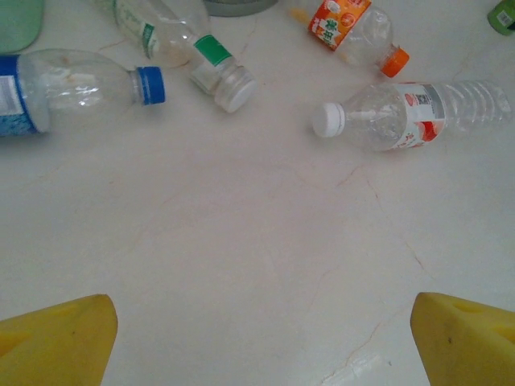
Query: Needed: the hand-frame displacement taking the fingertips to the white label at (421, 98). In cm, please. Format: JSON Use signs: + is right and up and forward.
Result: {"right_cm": 15.1, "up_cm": 2.4, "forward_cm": 23.8}
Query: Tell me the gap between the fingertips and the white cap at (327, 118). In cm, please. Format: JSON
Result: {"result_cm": 22.5}
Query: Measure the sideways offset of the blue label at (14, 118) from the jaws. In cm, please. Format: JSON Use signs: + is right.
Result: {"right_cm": -16.9}
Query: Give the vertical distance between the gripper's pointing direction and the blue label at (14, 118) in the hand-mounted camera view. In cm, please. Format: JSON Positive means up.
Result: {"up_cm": 2.5}
